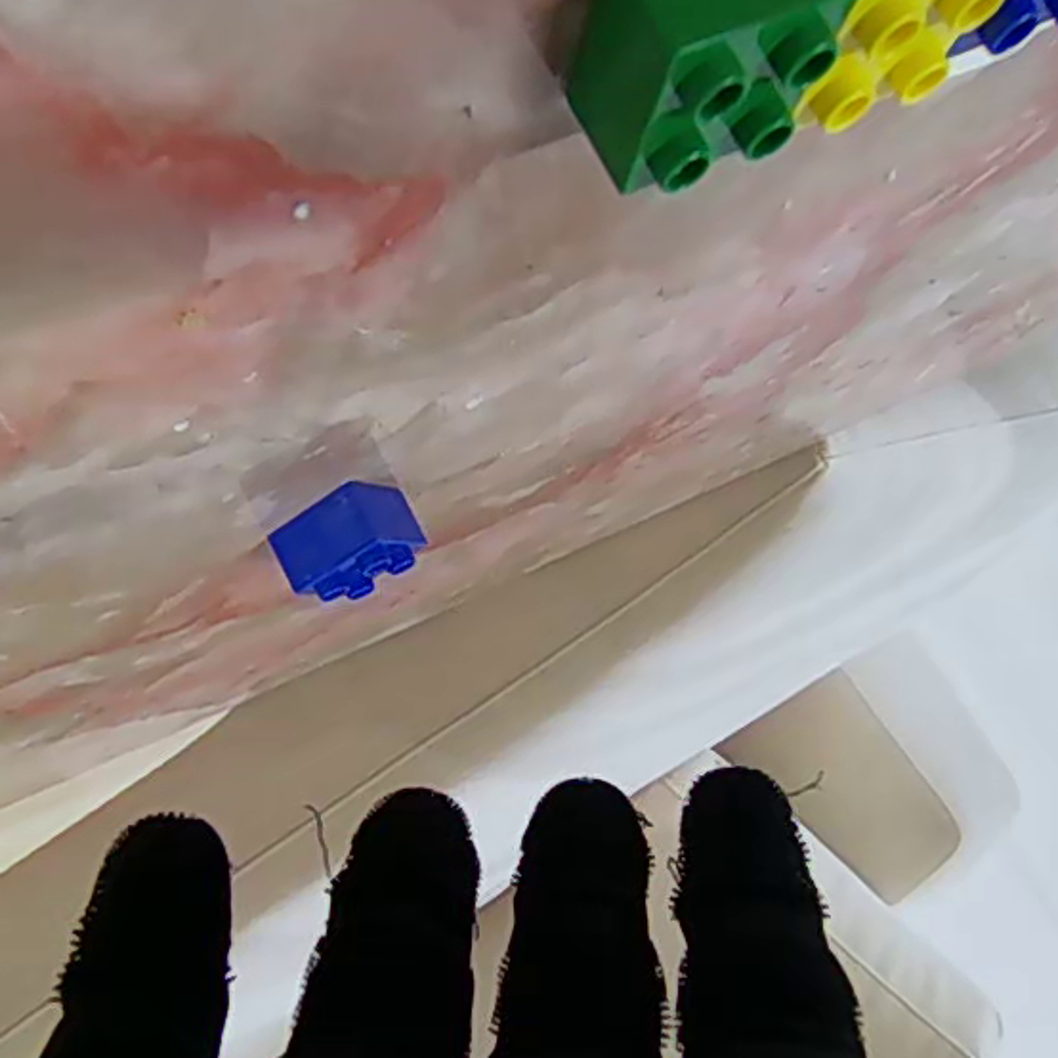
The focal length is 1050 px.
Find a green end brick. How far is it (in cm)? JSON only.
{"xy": [699, 65], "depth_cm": 14.8}
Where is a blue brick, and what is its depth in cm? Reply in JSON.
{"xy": [350, 543], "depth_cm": 29.0}
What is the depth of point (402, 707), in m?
0.502
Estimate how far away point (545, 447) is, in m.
0.354
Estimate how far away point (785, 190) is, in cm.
24.8
